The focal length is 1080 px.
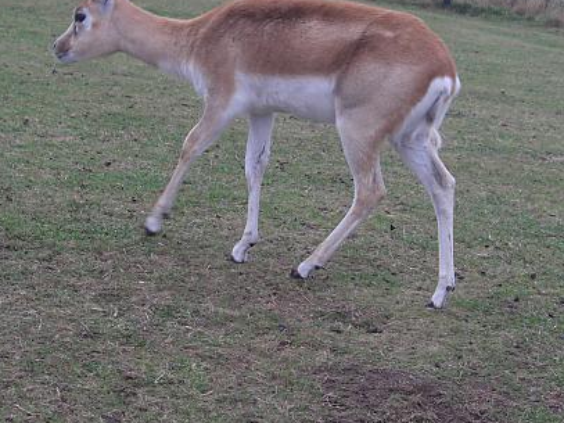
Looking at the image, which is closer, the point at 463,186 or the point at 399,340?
the point at 399,340

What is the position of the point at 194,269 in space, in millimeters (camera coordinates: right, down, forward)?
(-381, 253, 4782)

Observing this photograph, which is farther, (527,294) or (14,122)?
(14,122)

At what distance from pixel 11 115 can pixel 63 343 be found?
348 centimetres

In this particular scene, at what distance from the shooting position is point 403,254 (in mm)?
5256

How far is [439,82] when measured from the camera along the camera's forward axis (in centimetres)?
467

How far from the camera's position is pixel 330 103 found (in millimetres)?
4866

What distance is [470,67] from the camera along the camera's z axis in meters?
11.3

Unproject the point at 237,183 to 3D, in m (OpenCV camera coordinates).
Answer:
(-0.25, -0.16, 6.21)

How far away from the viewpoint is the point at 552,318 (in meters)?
4.53

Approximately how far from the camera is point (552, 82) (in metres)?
10.9

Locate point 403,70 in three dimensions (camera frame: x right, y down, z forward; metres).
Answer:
(0.53, -0.61, 4.66)

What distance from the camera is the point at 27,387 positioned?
140 inches

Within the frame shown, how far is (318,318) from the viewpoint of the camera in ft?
14.4

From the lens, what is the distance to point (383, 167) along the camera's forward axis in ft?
22.7

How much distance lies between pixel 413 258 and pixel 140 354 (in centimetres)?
176

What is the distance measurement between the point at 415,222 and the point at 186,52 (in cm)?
151

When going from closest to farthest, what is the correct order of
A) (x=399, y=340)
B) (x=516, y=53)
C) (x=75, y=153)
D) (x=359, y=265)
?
1. (x=399, y=340)
2. (x=359, y=265)
3. (x=75, y=153)
4. (x=516, y=53)

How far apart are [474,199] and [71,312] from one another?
2857 millimetres

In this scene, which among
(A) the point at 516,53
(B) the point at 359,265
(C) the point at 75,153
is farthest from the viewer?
(A) the point at 516,53

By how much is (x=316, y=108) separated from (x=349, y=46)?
325 mm

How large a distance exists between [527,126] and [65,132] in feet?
12.0

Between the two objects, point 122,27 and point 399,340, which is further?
point 122,27
